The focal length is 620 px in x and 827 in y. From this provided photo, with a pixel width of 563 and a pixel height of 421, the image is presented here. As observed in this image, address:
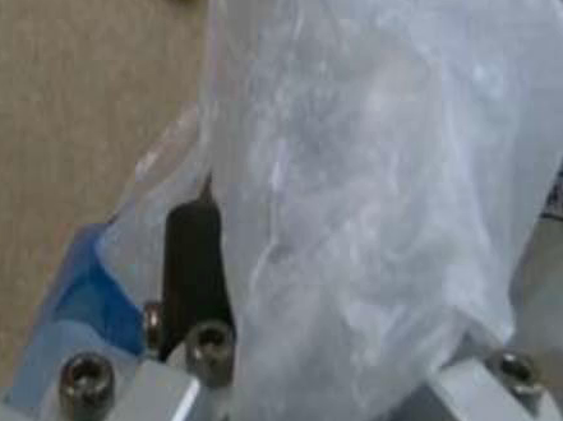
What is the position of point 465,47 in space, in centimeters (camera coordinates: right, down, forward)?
(2.8, -1.9, 10.1)

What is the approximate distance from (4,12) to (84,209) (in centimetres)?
14.4

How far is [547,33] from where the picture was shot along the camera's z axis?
0.106 m

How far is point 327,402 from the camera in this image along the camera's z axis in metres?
0.086

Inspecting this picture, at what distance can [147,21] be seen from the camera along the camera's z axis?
499 millimetres

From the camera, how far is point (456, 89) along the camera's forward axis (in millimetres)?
99

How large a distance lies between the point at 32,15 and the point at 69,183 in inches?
4.57

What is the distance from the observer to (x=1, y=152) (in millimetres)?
419

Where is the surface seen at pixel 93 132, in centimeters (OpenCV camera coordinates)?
(-14.0, -4.4, 45.0)

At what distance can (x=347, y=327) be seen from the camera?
8.6 cm

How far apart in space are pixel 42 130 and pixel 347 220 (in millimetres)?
393

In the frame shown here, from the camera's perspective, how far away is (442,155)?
9.6cm

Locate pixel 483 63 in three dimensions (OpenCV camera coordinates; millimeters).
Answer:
(31, -17, 102)

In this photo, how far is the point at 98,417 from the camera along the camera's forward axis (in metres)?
0.088

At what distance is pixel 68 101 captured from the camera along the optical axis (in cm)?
45.1
